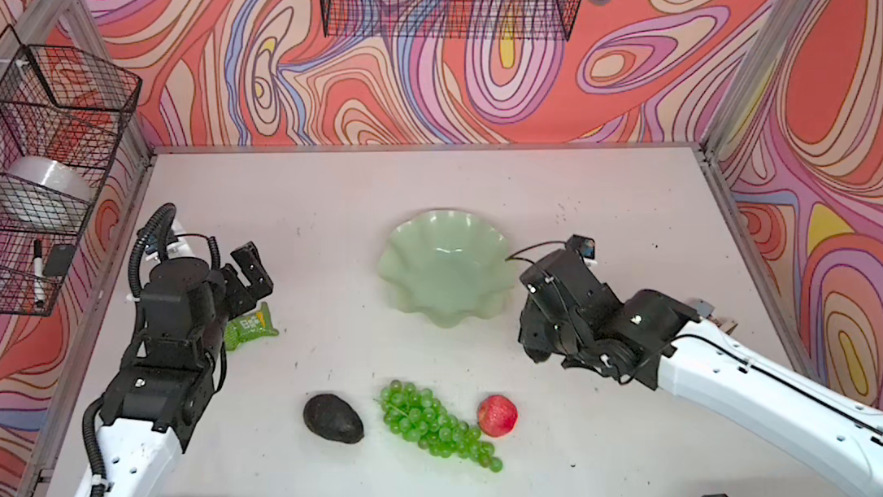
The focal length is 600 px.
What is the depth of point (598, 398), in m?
0.90
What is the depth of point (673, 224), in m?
1.13
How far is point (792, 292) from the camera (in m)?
1.04
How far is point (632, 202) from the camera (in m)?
1.16
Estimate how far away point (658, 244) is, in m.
1.09
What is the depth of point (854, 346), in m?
0.90
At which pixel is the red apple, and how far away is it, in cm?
(497, 414), 83.4 cm
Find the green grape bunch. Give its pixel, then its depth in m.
(413, 411), 0.827 m
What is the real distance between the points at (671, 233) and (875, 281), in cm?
32.0
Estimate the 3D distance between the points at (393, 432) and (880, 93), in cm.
83.6
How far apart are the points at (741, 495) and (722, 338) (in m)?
0.27
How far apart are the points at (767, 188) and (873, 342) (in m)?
0.34
